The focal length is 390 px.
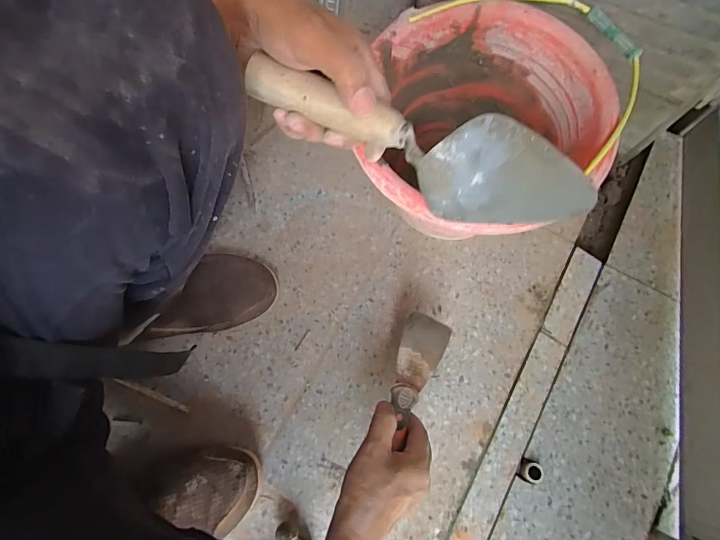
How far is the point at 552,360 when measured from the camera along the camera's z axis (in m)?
0.547

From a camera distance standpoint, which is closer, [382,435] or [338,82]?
[338,82]

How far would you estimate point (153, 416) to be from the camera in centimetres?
51.2

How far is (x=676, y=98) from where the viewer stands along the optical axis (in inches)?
21.02

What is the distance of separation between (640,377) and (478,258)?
0.275 m

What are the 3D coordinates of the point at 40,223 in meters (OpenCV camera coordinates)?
(-0.153, -0.022, 0.189)

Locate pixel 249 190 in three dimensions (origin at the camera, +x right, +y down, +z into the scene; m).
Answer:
(-0.167, -0.121, 0.594)

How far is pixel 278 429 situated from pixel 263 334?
0.414ft

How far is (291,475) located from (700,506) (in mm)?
485

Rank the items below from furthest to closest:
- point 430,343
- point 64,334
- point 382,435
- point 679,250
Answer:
1. point 679,250
2. point 430,343
3. point 382,435
4. point 64,334

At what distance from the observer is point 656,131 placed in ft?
1.949

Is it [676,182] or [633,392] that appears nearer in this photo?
[633,392]

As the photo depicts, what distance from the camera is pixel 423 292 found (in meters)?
0.562

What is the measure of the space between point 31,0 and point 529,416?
0.595 meters

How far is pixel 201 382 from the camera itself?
1.721 feet

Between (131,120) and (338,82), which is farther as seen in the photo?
(338,82)

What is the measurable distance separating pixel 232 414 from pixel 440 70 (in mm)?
533

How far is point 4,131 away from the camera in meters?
0.162

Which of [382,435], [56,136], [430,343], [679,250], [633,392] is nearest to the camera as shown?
[56,136]

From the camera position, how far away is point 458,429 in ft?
1.686

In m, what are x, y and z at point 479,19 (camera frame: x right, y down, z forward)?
(0.143, -0.299, 0.466)

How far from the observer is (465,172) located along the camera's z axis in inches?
10.97

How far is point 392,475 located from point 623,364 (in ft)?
1.282
